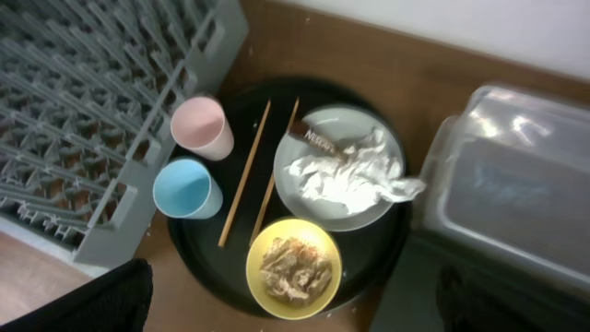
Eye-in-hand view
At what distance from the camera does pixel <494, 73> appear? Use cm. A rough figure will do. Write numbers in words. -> forty-eight centimetres
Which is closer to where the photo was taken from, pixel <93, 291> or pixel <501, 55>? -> pixel <93, 291>
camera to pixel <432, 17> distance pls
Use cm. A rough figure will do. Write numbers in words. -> forty-seven centimetres
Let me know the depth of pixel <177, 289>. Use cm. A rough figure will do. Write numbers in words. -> forty-three centimetres
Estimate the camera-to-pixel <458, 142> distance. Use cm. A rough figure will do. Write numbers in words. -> thirty-seven centimetres
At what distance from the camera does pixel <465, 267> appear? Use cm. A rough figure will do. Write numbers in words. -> thirty-nine centimetres
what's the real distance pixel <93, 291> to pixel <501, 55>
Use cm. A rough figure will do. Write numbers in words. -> sixty-one centimetres
